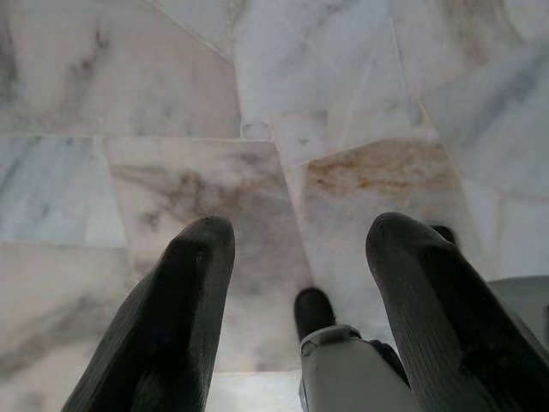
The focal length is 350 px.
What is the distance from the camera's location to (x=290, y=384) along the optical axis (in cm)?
64.6

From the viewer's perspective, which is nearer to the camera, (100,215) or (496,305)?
(496,305)

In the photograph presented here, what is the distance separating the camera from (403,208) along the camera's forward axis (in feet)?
2.165

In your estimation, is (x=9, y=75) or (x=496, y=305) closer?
(x=496, y=305)

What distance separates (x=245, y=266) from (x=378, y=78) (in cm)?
45.0

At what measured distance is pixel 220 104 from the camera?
2.253ft

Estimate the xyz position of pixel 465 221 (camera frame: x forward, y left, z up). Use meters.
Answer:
(0.657, -0.357, -0.030)

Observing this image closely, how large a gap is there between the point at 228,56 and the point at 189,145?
0.641 ft

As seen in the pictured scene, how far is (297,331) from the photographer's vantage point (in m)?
0.645

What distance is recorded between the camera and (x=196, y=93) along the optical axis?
689 millimetres

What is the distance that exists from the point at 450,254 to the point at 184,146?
2.174 feet

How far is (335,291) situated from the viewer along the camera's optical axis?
0.651 metres

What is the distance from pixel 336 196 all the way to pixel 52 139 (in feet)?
1.885

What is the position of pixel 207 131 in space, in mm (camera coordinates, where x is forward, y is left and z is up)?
(684, 137, 145)

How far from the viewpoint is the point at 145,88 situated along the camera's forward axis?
69.2 cm

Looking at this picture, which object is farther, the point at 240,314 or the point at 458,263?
the point at 240,314

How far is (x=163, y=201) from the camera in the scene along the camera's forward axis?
2.233ft

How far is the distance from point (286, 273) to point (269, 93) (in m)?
0.350

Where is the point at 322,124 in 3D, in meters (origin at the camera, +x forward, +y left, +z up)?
(0.680, -0.090, 0.159)

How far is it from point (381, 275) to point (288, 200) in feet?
1.890

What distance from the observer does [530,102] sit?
677 mm
